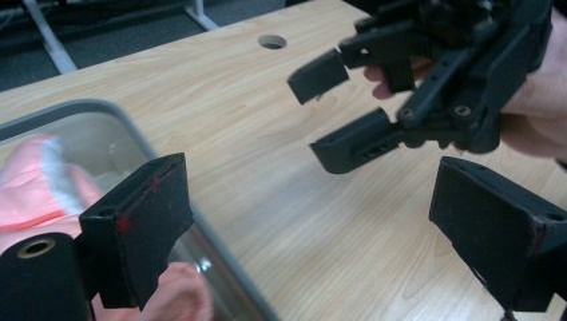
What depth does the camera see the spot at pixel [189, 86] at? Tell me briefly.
Relative to the camera, the spot at pixel [189, 86] sits at a depth of 40.3cm.
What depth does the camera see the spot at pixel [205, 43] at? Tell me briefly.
Relative to the camera, the spot at pixel [205, 43] sits at a depth of 47.5cm.
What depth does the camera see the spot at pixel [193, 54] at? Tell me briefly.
Relative to the camera, the spot at pixel [193, 54] sits at a depth of 45.3cm.
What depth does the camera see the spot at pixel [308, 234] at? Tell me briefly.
Relative to the camera, the spot at pixel [308, 234] sits at a depth of 28.1cm.
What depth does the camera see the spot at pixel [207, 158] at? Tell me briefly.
Relative to the camera, the spot at pixel [207, 158] sits at a depth of 32.7cm.
